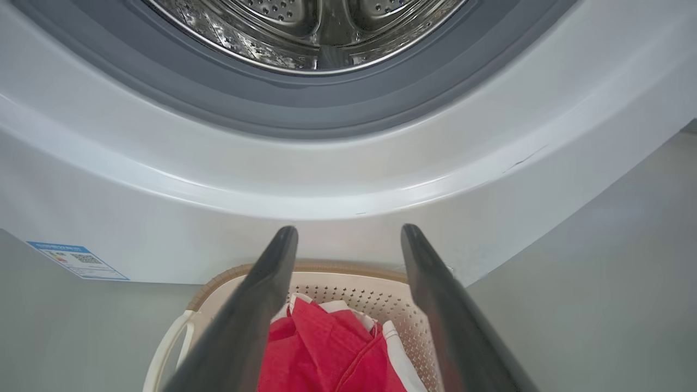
Input: Measure how much further back pixel [306, 242] is relative to pixel [399, 175]. Measure in inches.
Output: 2
Input: Measure how much further back pixel [55, 294] is relative to pixel [118, 137]. Measure in inches.
Output: 8
Input: Measure how much further back pixel [496, 199] is relative to pixel [505, 363]. Measure in inches.
Output: 7
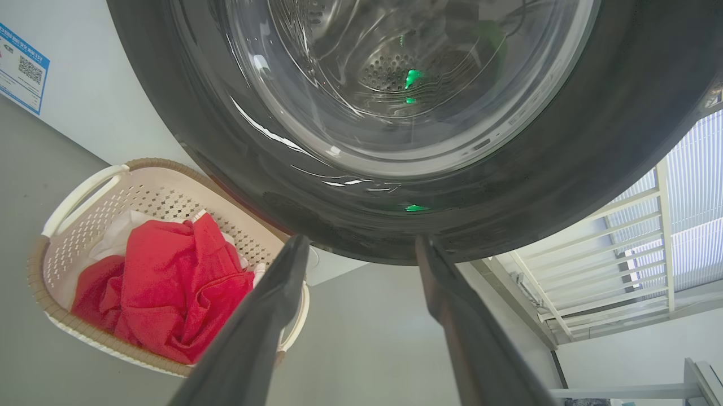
Input: Measure how much further back pixel [117, 118] is relative to pixel [82, 192]. Measure in inches.
Output: 3
Input: Measure how much further back pixel [401, 378] is relative to pixel [216, 234]. Measure in inches.
Output: 13
Input: Measure how much further back pixel [362, 391] is relative to pixel [153, 29]. Measure in inches.
Output: 15
